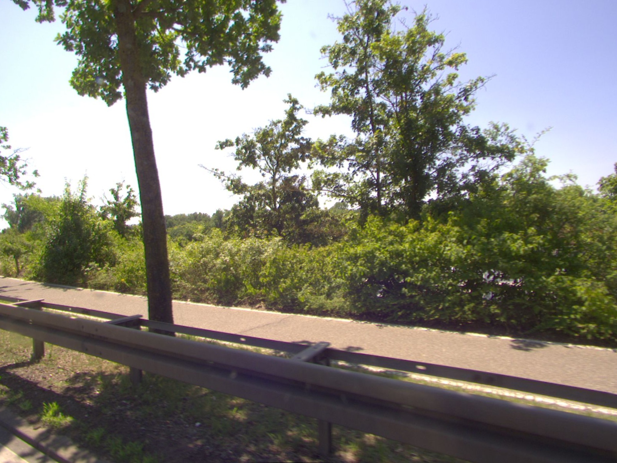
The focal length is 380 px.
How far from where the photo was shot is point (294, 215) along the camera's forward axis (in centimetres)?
1834

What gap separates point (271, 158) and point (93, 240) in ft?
22.7

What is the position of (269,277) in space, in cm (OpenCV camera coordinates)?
(-84, 94, 805)

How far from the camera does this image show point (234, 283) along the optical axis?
795 cm

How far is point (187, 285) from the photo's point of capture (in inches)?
327

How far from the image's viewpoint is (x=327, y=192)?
9.20m

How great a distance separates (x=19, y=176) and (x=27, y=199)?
329cm

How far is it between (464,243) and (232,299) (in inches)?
178

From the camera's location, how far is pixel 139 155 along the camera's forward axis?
413 cm

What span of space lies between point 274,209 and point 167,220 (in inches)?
455

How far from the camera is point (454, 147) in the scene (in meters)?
8.73

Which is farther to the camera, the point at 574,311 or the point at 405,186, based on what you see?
the point at 405,186

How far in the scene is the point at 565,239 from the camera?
18.4ft

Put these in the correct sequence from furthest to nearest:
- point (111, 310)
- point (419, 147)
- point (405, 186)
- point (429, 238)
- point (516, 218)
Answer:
1. point (405, 186)
2. point (419, 147)
3. point (111, 310)
4. point (429, 238)
5. point (516, 218)

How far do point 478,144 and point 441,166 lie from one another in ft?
2.71

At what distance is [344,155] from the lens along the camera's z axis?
827 centimetres

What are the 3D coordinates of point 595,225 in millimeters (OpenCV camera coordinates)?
(4561, -85, 6288)

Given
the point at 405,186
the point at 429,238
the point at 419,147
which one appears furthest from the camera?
the point at 405,186

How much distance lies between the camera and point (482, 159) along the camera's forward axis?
824 centimetres

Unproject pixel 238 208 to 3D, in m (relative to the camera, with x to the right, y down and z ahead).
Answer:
(-2.63, -0.82, 14.04)

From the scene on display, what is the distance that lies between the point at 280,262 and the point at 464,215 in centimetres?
348

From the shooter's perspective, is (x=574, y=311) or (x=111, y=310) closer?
(x=574, y=311)

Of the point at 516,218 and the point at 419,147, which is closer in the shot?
the point at 516,218
